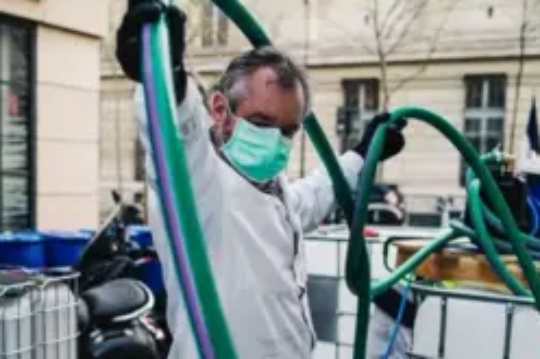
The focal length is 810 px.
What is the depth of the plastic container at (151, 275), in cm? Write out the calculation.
Edge pixels: (148, 260), (155, 292)
Real size: about 25.6 cm
Size in the image = sqrt((155 - 148)^2 + (292 - 260)^2) = 33 px
Depth = focal length * real size / size in the image = 810 * 25.6 / 33 = 628.4 cm
